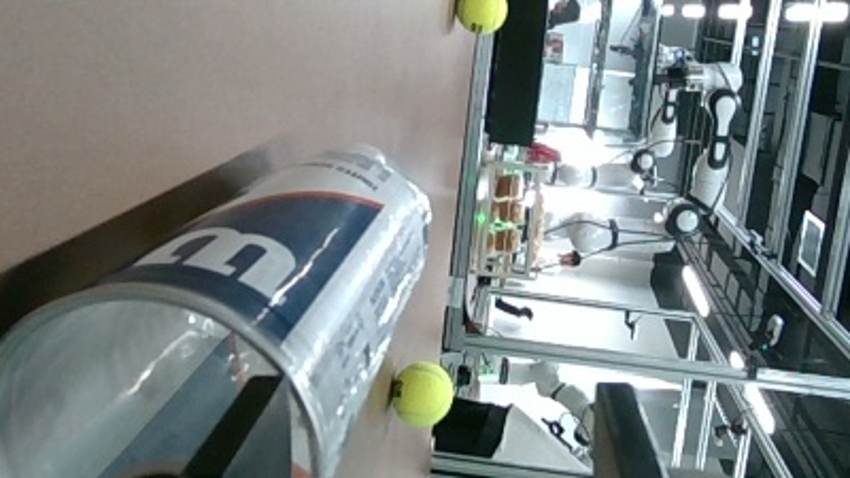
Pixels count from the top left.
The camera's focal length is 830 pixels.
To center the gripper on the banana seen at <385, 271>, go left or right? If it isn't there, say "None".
None
